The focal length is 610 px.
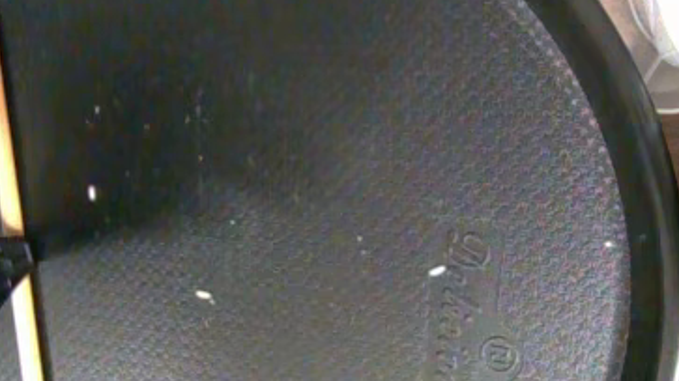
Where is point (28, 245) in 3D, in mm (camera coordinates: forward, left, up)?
(292, 138, -25)

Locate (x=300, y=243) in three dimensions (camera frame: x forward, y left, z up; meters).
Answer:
(0.247, 0.015, -0.022)

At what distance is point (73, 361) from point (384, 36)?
20.9cm

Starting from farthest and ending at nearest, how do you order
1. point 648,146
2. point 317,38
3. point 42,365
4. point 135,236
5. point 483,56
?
1. point 42,365
2. point 135,236
3. point 317,38
4. point 483,56
5. point 648,146

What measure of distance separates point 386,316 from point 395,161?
0.201 feet

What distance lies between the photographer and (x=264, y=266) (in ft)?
0.833

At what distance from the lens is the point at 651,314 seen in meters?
0.191

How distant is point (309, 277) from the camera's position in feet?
0.811

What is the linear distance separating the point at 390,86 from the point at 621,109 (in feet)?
0.271

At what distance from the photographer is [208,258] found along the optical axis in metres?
0.263

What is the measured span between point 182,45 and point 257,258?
0.090m

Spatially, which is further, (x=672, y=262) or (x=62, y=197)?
(x=62, y=197)

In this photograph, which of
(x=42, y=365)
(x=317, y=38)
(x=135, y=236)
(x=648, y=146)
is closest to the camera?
(x=648, y=146)

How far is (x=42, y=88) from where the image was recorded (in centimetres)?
28.2

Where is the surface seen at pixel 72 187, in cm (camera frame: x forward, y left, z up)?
(28.4, 11.6, 0.1)

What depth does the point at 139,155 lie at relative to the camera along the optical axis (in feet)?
0.882

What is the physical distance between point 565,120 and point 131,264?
19.2 cm

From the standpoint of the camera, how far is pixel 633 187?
0.191m

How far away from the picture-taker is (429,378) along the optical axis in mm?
234

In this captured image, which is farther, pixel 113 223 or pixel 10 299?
pixel 10 299

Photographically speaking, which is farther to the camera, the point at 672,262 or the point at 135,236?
the point at 135,236

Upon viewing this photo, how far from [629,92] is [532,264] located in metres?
0.070

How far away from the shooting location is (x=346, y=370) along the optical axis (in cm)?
24.6
